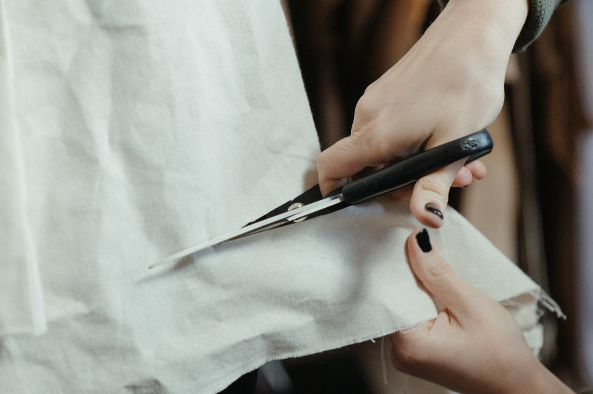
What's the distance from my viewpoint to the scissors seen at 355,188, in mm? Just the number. 297
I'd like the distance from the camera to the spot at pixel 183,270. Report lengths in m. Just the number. 0.292
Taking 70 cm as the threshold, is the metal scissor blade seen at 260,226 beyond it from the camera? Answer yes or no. no
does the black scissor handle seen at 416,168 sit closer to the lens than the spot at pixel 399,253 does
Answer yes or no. yes
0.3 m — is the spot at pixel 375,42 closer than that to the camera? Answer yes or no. no
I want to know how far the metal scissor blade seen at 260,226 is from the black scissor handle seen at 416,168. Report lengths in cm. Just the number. 9.4
